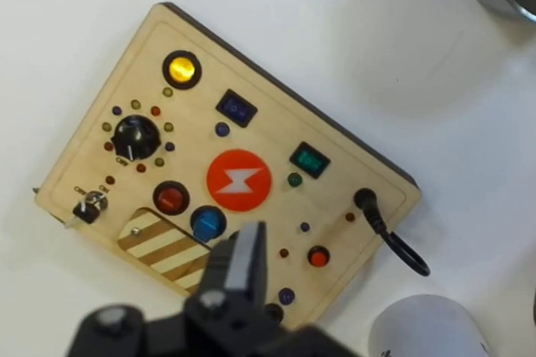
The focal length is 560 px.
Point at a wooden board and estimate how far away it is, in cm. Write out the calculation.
Location: (275, 135)
Edge pixels: (95, 99), (358, 271)
Apparent size = sqrt((358 - 95)^2 + (271 - 99)^2) = 314 px
Physical size: about 19.1 cm
Depth = focal length * physical size / apparent size = 560 * 19.1 / 314 = 34.1 cm
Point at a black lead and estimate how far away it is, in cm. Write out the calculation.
Location: (384, 230)
Edge pixels: (358, 190), (421, 275)
Apparent size = sqrt((421 - 358)^2 + (275 - 190)^2) = 106 px
Physical size: about 6.2 cm
Depth = focal length * physical size / apparent size = 560 * 6.2 / 106 = 32.8 cm
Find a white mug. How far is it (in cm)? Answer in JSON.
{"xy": [425, 338], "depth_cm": 33.5}
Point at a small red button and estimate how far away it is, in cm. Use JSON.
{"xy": [318, 257], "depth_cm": 34.9}
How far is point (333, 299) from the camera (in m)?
0.362
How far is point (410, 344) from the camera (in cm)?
33.2
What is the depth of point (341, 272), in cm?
35.7
